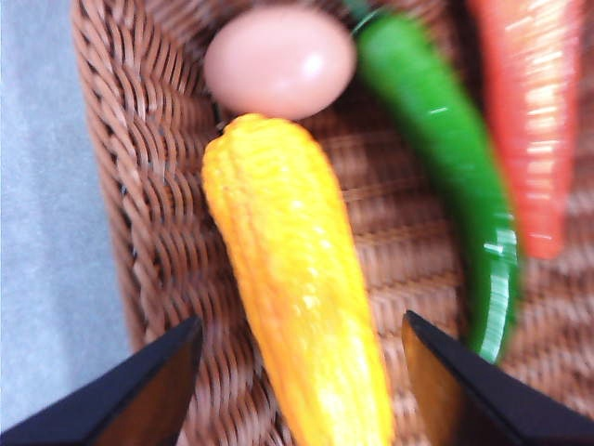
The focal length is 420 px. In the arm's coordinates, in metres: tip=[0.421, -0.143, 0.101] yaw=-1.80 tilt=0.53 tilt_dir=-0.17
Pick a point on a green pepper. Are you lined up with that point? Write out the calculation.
Green pepper: at (445, 158)
Spot straight below the gripper: (309, 321)
Offset right in the image ≈ 0.054 m
Offset up in the image ≈ 0.062 m
Image right, in the arm's axes = (cos(yaw), sin(yaw)) = (cos(-1.80), sin(-1.80)) = (-0.227, -0.974)
Image up, in the arm's axes = (-sin(yaw), cos(yaw)) = (0.974, -0.227)
Move = offset right × image right + offset up × image up = 0.054 × (-0.227, -0.974) + 0.062 × (0.974, -0.227) = (0.048, -0.067) m
Goal = tip + move = (0.421, -0.143) + (0.048, -0.067) = (0.469, -0.210) m
Distance to move = √(0.048² + (-0.067)²) = 0.082 m
Lined up (within 0.02 m)? 0.082 ≥ 0.02, so no
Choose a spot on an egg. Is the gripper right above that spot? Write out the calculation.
Egg: at (279, 60)
Spot straight below the gripper: (309, 321)
Offset right in the image ≈ -0.011 m
Offset up in the image ≈ 0.095 m
Image right, in the arm's axes = (cos(yaw), sin(yaw)) = (cos(-1.80), sin(-1.80)) = (-0.227, -0.974)
Image up, in the arm's axes = (-sin(yaw), cos(yaw)) = (0.974, -0.227)
Move = offset right × image right + offset up × image up = -0.011 × (-0.227, -0.974) + 0.095 × (0.974, -0.227) = (0.095, -0.011) m
Goal = tip + move = (0.421, -0.143) + (0.095, -0.011) = (0.516, -0.154) m
Distance to move = √(0.095² + (-0.011)²) = 0.096 m
Lined up (within 0.02 m)? 0.096 ≥ 0.02, so no
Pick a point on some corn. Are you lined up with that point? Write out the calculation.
Corn: at (297, 373)
Spot straight below the gripper: (309, 321)
Offset right in the image ≈ -0.004 m
Offset up in the image ≈ -0.017 m
Image right, in the arm's axes = (cos(yaw), sin(yaw)) = (cos(-1.80), sin(-1.80)) = (-0.227, -0.974)
Image up, in the arm's axes = (-sin(yaw), cos(yaw)) = (0.974, -0.227)
Move = offset right × image right + offset up × image up = -0.004 × (-0.227, -0.974) + (-0.017) × (0.974, -0.227) = (-0.016, 0.008) m
Goal = tip + move = (0.421, -0.143) + (-0.016, 0.008) = (0.405, -0.135) m
Distance to move = √((-0.016)² + 0.008²) = 0.018 m
Lined up (within 0.02 m)? 0.018 < 0.02, so yes
